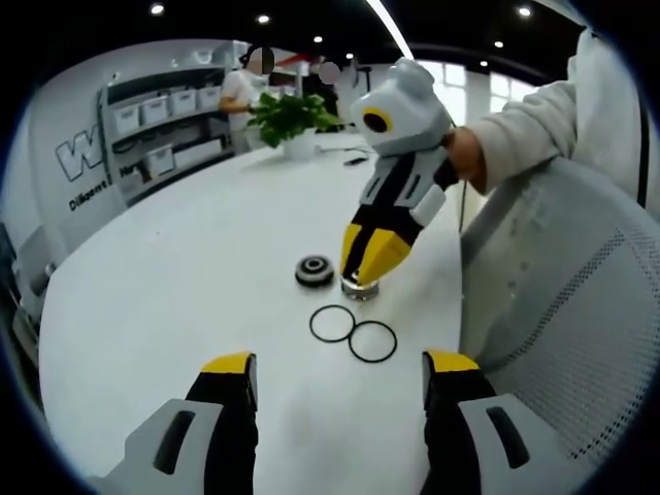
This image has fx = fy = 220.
In this photo, of pixel x=261, y=404 and pixel x=485, y=174, the one closer to the camera is pixel x=261, y=404.
Pixel x=406, y=72 has a depth from the camera of 122 mm.
Along the camera's viewing axis, pixel x=409, y=325 is 193 mm out.
Looking at pixel x=397, y=366 and pixel x=296, y=295, what sits nearer the lens is pixel x=397, y=366.
